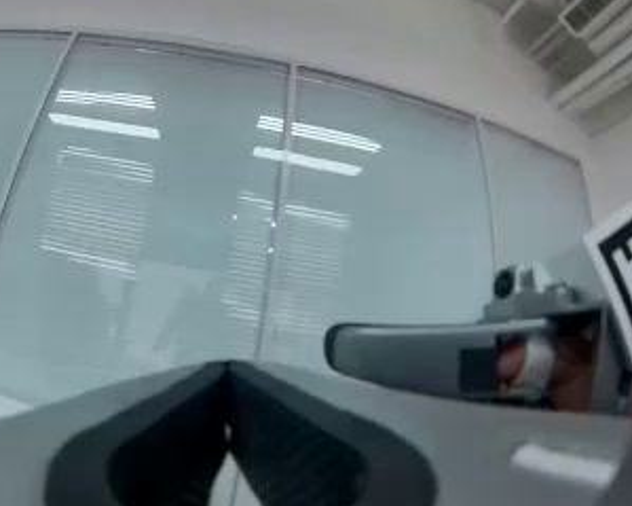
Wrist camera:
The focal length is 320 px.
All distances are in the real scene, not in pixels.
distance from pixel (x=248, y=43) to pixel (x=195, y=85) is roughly 0.36 metres
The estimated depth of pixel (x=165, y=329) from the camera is 1.03 metres.
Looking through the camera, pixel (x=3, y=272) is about 0.82 metres away.
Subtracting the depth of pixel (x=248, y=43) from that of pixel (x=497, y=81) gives 0.60 metres.
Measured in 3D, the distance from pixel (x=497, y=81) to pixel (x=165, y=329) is 2.38 metres.
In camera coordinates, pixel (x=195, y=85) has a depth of 1.21 metres.
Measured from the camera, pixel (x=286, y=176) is 1.28 metres away.
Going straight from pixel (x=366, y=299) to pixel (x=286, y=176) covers 0.59 metres.
